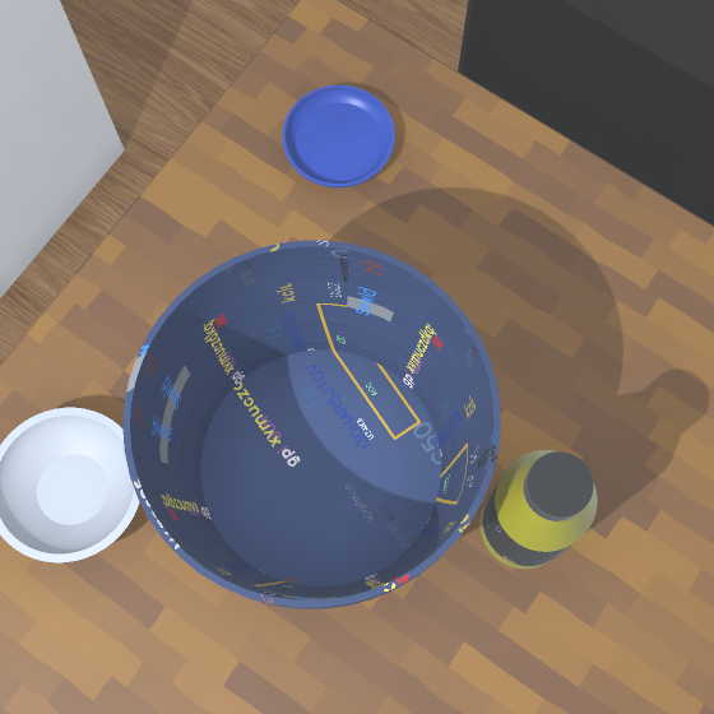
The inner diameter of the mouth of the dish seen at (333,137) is 0.066 m.
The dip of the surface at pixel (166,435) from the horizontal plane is 81 deg.
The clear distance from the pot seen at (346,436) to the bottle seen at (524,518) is 0.009 m.
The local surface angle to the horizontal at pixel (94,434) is 43 deg.
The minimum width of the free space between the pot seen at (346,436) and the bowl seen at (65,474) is 0.023 m.
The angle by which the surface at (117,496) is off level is 36 deg.
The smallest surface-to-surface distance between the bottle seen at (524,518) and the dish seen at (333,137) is 0.200 m.
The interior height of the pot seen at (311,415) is 0.115 m.
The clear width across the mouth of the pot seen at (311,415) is 0.169 m.
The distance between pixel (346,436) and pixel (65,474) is 0.160 m.
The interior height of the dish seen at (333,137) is 0.008 m.
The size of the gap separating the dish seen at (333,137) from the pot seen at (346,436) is 0.096 m.
